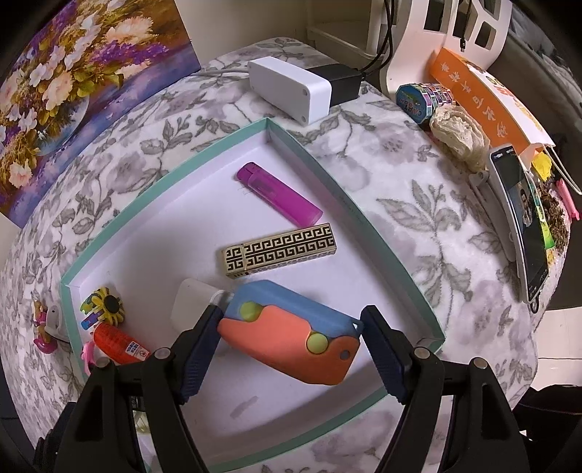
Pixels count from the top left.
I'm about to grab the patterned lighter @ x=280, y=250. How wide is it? Something like 2.2 centimeters.
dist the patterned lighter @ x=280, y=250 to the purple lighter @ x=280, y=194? About 4.8 centimeters, straight-line.
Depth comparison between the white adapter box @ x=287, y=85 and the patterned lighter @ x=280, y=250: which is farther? The white adapter box, I'd say.
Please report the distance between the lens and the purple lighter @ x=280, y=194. The depth is 17.1 centimeters.
